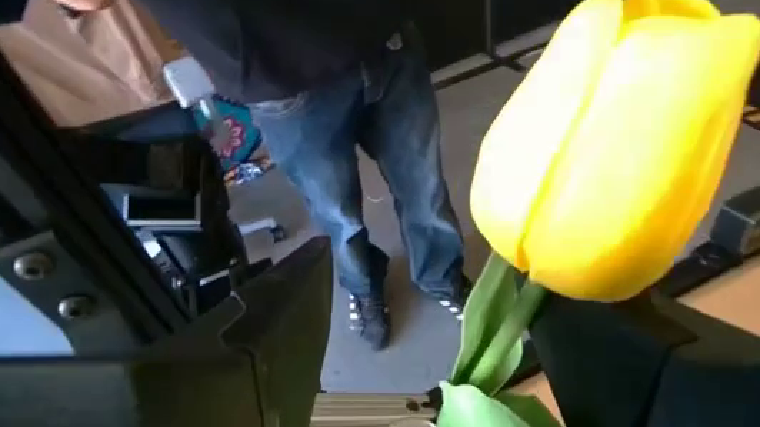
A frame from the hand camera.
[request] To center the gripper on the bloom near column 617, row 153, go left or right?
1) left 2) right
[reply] 2
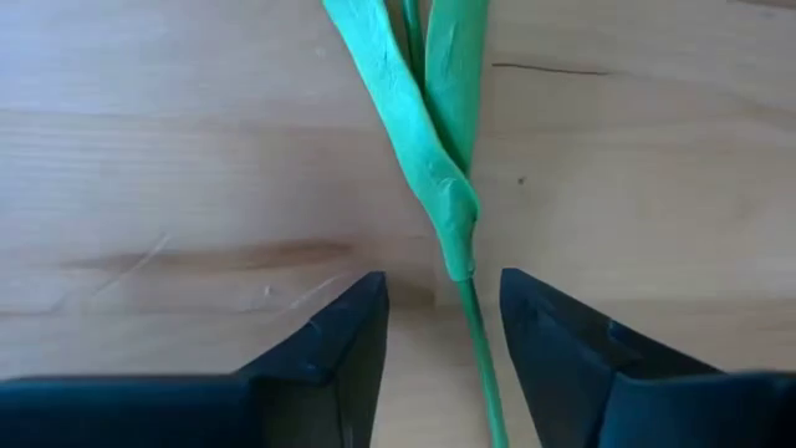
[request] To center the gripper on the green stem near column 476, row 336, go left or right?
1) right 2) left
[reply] 1
